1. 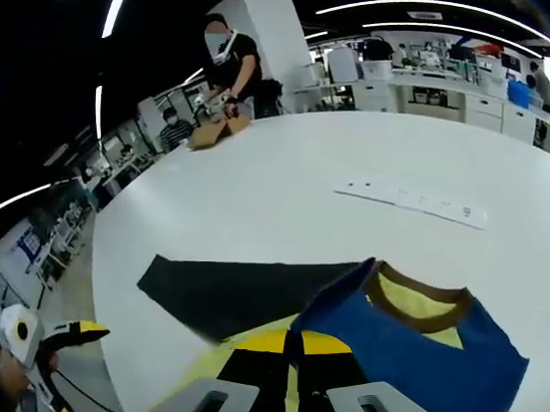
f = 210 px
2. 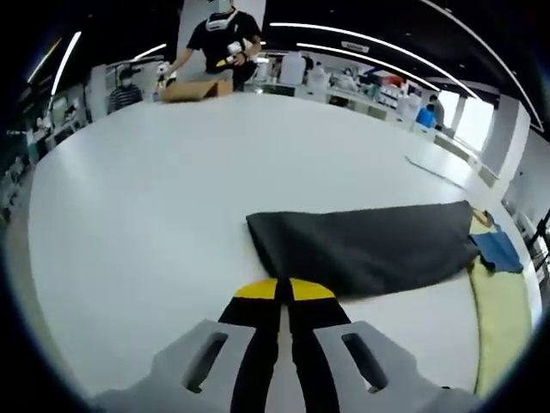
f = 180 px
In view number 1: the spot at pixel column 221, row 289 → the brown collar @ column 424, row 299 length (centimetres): 28.3
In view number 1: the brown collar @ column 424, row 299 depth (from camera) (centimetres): 17.9
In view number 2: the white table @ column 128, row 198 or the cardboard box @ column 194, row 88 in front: white table
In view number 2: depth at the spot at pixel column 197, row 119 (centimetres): 46.6
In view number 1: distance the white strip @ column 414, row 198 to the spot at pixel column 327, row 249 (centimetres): 18.5
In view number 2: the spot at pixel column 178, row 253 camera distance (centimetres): 13.7
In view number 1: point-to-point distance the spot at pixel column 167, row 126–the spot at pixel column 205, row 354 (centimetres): 279.6
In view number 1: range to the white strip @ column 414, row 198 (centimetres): 31.2
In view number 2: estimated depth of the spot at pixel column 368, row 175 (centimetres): 28.9
